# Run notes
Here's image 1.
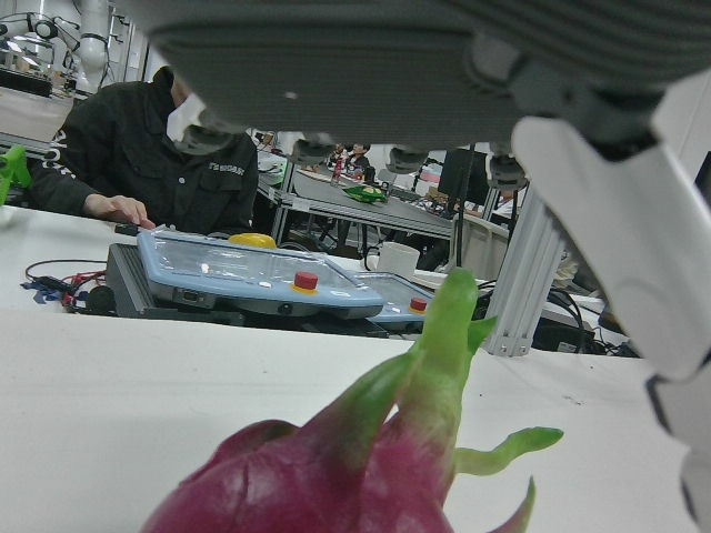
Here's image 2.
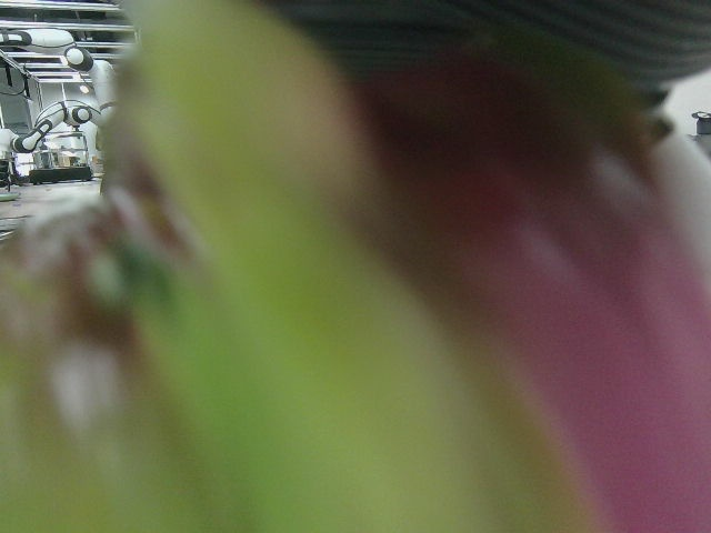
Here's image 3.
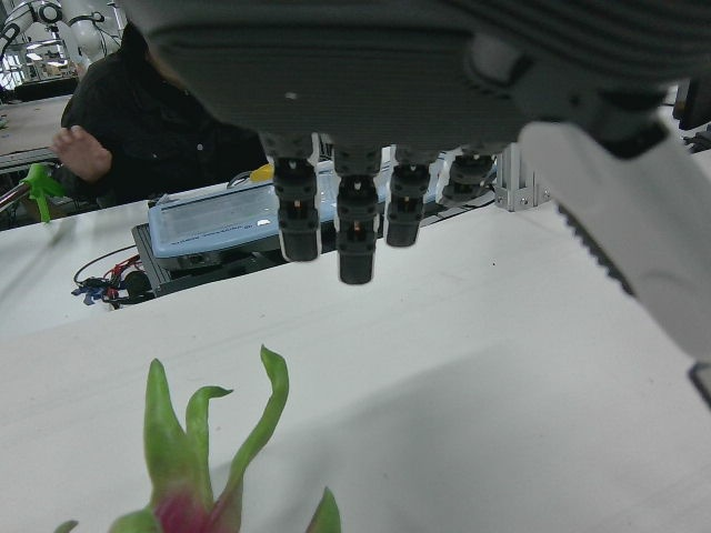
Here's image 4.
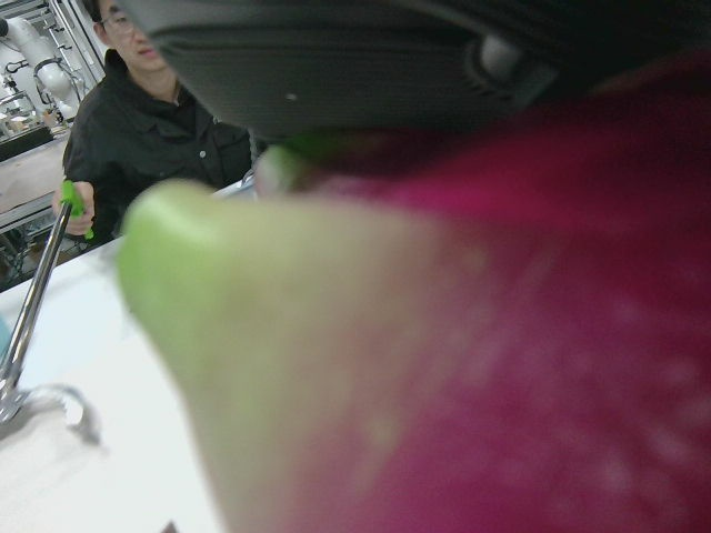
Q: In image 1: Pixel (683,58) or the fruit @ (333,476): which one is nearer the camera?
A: Closer: pixel (683,58)
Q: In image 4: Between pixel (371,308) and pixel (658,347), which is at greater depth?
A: Pixel (371,308) is the farther one.
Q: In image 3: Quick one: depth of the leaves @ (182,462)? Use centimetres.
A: Somewhere near 22.3 centimetres.
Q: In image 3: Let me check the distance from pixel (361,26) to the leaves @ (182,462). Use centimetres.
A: Roughly 20.7 centimetres.
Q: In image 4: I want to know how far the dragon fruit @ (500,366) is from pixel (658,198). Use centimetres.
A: approx 4.1 centimetres
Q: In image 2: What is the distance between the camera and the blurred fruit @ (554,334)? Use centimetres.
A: I'd say 9.7 centimetres.
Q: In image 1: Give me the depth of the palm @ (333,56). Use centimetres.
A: I'd say 7.9 centimetres.
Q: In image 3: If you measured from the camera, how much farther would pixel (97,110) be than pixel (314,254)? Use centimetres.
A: That's about 94.8 centimetres.
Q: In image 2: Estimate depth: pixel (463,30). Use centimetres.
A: Looks like 7.8 centimetres.
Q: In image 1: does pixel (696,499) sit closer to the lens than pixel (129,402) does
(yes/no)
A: yes
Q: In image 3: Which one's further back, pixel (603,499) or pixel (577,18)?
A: Pixel (603,499) is deeper.
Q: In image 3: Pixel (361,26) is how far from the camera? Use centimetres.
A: 7.2 centimetres, roughly.
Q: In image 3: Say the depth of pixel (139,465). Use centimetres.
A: 30.5 centimetres.
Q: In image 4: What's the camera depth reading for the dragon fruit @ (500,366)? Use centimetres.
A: The camera is 9.4 centimetres from the dragon fruit @ (500,366).
